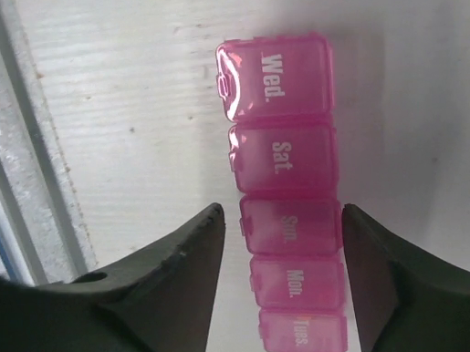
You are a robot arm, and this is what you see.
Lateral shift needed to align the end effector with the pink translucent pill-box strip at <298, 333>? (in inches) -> right 0.3
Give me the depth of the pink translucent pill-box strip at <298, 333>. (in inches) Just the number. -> 6.2
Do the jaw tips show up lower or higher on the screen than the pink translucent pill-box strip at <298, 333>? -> higher
